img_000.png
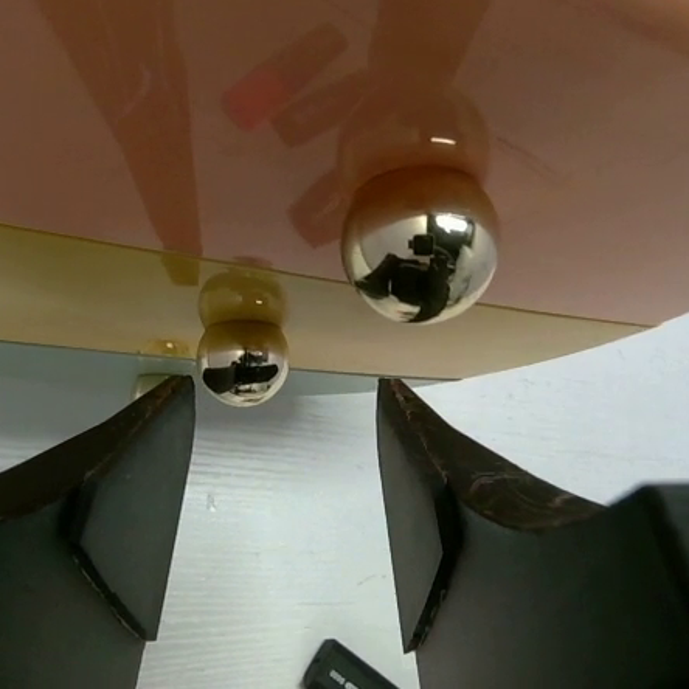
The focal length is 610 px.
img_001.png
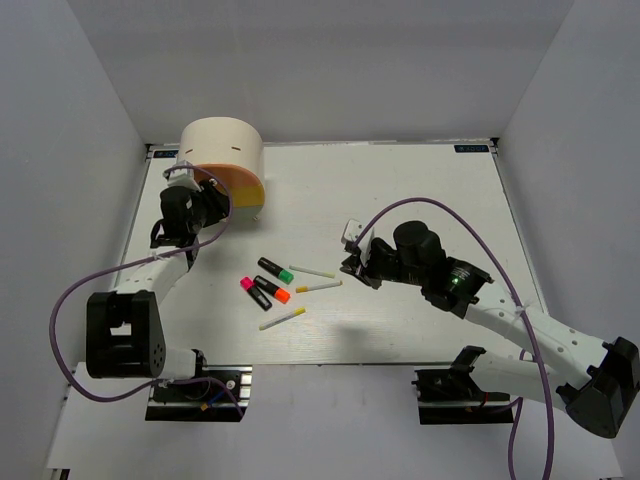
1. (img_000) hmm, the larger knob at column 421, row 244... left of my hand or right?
Right.
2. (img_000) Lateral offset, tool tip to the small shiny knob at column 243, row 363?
0.8 cm left.
